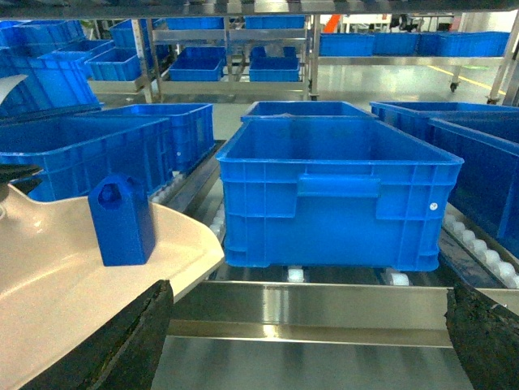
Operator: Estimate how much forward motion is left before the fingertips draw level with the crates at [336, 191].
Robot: roughly 28.3cm
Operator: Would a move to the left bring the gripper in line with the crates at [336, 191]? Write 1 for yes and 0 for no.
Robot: 0
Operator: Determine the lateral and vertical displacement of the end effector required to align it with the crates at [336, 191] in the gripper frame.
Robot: 7.4cm to the right, 12.2cm down
